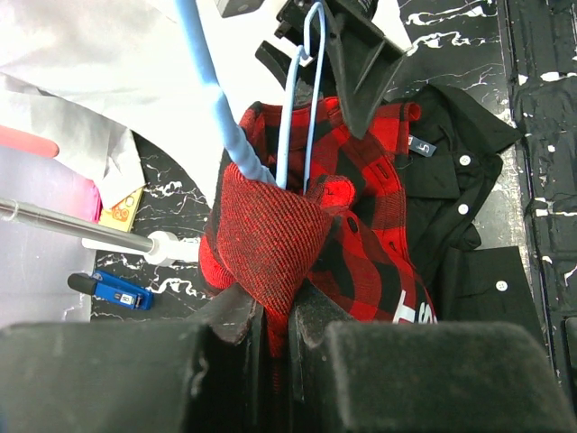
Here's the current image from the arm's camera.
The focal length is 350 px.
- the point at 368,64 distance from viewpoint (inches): 11.2
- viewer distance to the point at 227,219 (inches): 3.9
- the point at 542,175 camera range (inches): 16.0
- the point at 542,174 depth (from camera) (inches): 16.0
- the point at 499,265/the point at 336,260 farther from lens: point at 499,265
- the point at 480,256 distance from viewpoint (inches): 16.1
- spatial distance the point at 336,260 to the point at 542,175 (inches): 13.6
